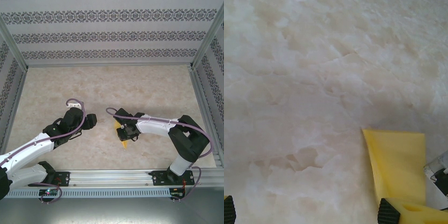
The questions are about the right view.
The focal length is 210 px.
How far is it from the fingertips to the plane at (x=397, y=161)?
Answer: 9.2 inches
